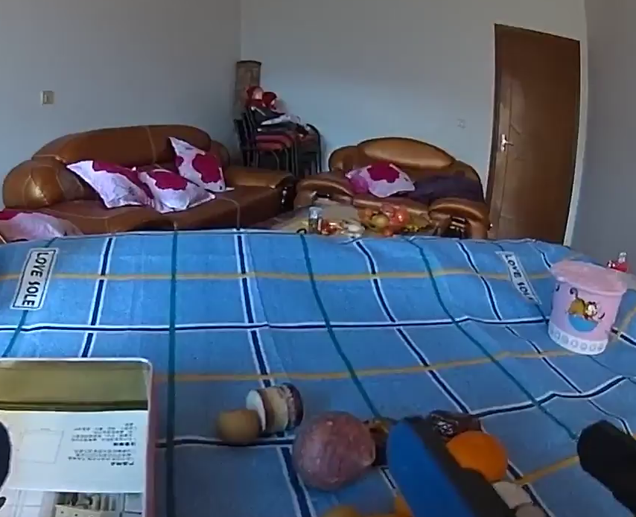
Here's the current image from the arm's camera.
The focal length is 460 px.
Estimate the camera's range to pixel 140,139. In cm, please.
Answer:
Around 292.6 cm.
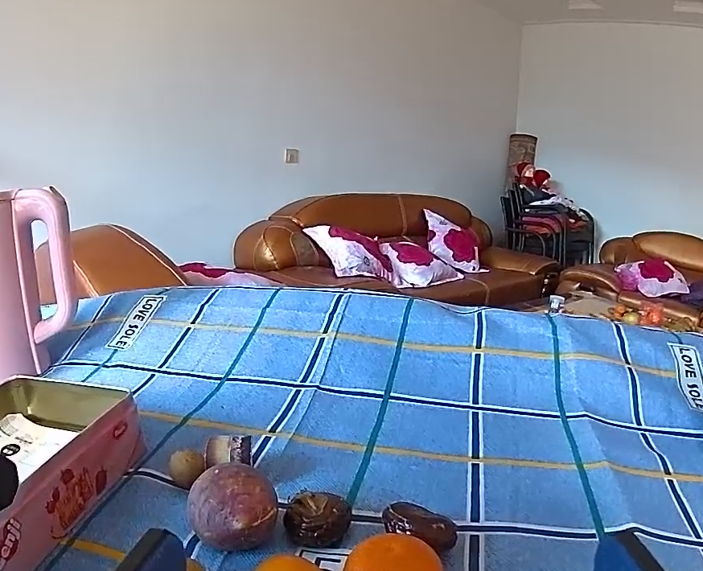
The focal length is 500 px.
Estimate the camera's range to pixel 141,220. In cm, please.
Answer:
Around 242.2 cm.
